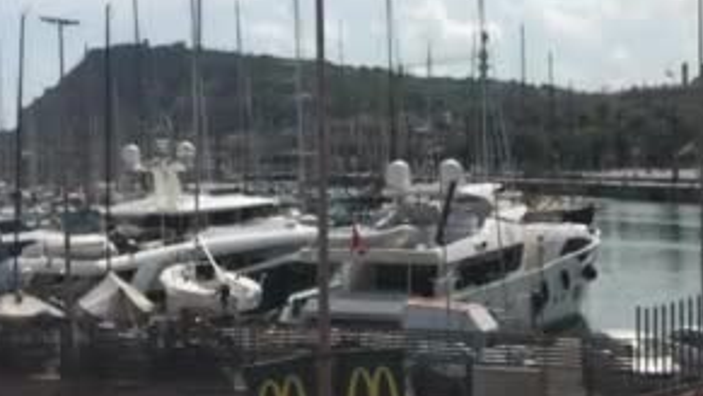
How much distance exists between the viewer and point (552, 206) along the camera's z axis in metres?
73.8

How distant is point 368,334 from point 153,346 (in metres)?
4.86

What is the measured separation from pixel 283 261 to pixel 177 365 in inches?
936

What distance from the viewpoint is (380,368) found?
13.7 meters

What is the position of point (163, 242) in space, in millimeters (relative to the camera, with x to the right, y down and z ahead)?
(-7481, 1770, 52600)

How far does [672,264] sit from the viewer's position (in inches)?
3076

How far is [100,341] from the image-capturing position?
1143 inches

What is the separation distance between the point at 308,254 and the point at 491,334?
67.5 feet

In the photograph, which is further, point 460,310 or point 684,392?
point 460,310

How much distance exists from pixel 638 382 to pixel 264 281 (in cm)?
2965

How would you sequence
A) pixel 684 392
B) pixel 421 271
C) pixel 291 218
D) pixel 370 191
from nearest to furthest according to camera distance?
pixel 684 392
pixel 421 271
pixel 291 218
pixel 370 191

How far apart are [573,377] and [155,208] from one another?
3330cm

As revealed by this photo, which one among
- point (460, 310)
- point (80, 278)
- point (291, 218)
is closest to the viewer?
point (460, 310)

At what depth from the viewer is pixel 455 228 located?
146ft

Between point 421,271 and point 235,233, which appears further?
point 235,233

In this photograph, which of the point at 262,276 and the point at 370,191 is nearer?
the point at 262,276

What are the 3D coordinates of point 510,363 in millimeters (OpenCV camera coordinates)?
(3036, 3147, 24926)

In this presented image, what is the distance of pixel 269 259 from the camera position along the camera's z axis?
5435cm

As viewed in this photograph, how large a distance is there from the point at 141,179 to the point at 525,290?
33.4 metres

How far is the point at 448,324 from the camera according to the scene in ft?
109

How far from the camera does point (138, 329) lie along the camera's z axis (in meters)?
29.7

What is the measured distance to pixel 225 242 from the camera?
52806 mm

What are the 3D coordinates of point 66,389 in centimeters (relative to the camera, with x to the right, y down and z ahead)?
(-614, 414, 2872)
